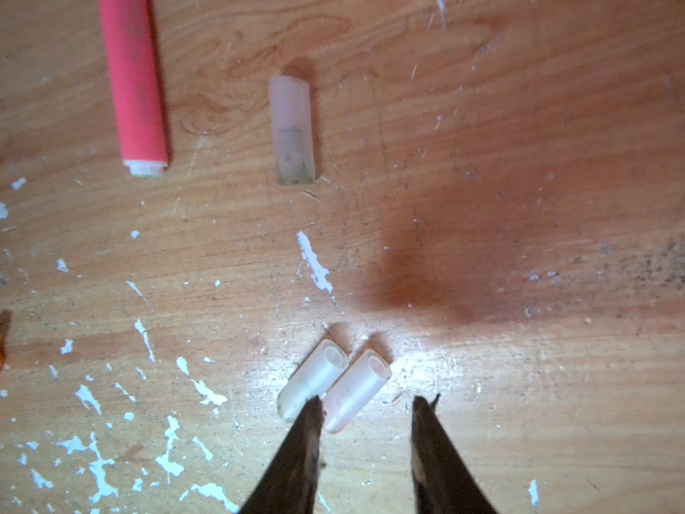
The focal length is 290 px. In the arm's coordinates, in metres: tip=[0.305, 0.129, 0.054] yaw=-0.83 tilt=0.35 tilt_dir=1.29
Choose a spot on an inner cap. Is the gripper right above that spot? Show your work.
Inner cap: at (359, 386)
Spot straight below the gripper: (375, 365)
Gap right in the picture ≈ -0.007 m
Gap up in the picture ≈ -0.009 m
Picture right, in the arm's axes = (cos(yaw), sin(yaw)) = (cos(-0.83), sin(-0.83)) = (0.675, -0.738)
Picture up, in the arm's axes = (-sin(yaw), cos(yaw)) = (0.738, 0.675)
Move = gap right × picture right + gap up × picture up = -0.007 × (0.675, -0.738) + (-0.009) × (0.738, 0.675) = (-0.011, -0.001) m
New position = tip + move = (0.305, 0.129) + (-0.011, -0.001) = (0.294, 0.128) m
Length of the move = √((-0.011)² + (-0.001)²) = 0.011 m
Lined up (within 0.02 m)? 0.011 < 0.02, so yes
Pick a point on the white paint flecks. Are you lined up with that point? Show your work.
White paint flecks: at (98, 472)
Spot straight below the gripper: (375, 365)
Gap right in the picture ≈ -0.172 m
Gap up in the picture ≈ -0.090 m
Picture right, in the arm's axes = (cos(yaw), sin(yaw)) = (cos(-0.83), sin(-0.83)) = (0.675, -0.738)
Picture up, in the arm's axes = (-sin(yaw), cos(yaw)) = (0.738, 0.675)
Move = gap right × picture right + gap up × picture up = -0.172 × (0.675, -0.738) + (-0.090) × (0.738, 0.675) = (-0.183, 0.066) m
New position = tip + move = (0.305, 0.129) + (-0.183, 0.066) = (0.122, 0.195) m
Length of the move = √((-0.183)² + 0.066²) = 0.195 m
Lined up (within 0.02 m)? 0.195 ≥ 0.02, so no
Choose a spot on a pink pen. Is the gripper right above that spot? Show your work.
Pink pen: at (134, 84)
Spot straight below the gripper: (375, 365)
Gap right in the picture ≈ -0.098 m
Gap up in the picture ≈ 0.107 m
Picture right, in the arm's axes = (cos(yaw), sin(yaw)) = (cos(-0.83), sin(-0.83)) = (0.675, -0.738)
Picture up, in the arm's axes = (-sin(yaw), cos(yaw)) = (0.738, 0.675)
Move = gap right × picture right + gap up × picture up = -0.098 × (0.675, -0.738) + 0.107 × (0.738, 0.675) = (0.013, 0.145) m
New position = tip + move = (0.305, 0.129) + (0.013, 0.145) = (0.318, 0.274) m
Length of the move = √(0.013² + 0.145²) = 0.146 m
Lined up (within 0.02 m)? 0.146 ≥ 0.02, so no
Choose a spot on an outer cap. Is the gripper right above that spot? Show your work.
Outer cap: at (312, 378)
Spot straight below the gripper: (375, 365)
Gap right in the picture ≈ -0.027 m
Gap up in the picture ≈ -0.008 m
Picture right, in the arm's axes = (cos(yaw), sin(yaw)) = (cos(-0.83), sin(-0.83)) = (0.675, -0.738)
Picture up, in the arm's axes = (-sin(yaw), cos(yaw)) = (0.738, 0.675)
Move = gap right × picture right + gap up × picture up = -0.027 × (0.675, -0.738) + (-0.008) × (0.738, 0.675) = (-0.024, 0.015) m
New position = tip + move = (0.305, 0.129) + (-0.024, 0.015) = (0.281, 0.144) m
Length of the move = √((-0.024)² + 0.015²) = 0.028 m
Lined up (within 0.02 m)? 0.028 ≥ 0.02, so no
